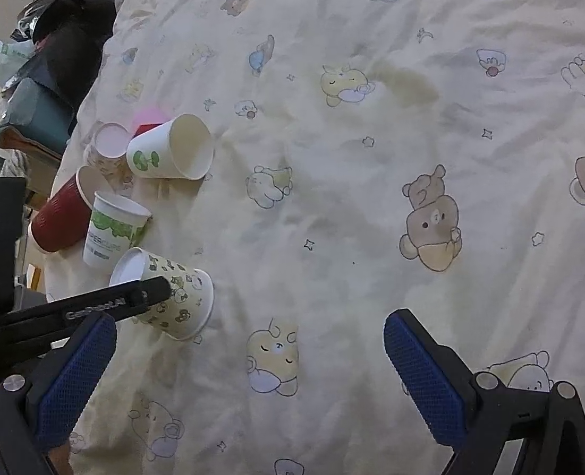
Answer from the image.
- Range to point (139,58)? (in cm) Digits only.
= 51.8
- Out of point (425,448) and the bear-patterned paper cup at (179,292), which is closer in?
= point (425,448)
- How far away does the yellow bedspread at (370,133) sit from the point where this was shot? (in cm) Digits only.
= 25.5
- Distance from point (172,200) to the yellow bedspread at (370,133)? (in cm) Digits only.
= 22.6
